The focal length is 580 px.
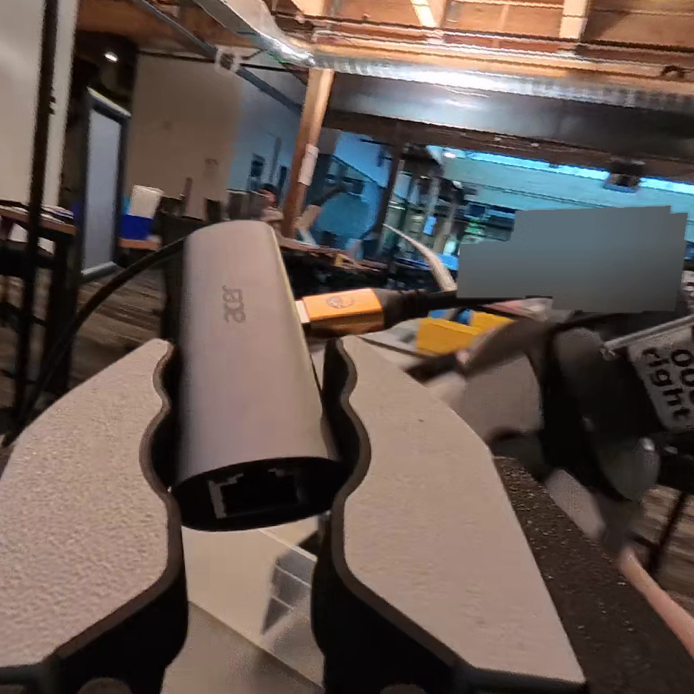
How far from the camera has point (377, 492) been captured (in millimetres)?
86

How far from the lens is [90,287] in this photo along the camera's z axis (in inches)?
185.04

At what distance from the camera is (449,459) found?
0.311 ft

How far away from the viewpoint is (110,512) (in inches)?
2.96

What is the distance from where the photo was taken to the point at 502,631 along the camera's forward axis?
2.68 inches

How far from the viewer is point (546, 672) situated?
0.211 ft

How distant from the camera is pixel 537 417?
0.734ft
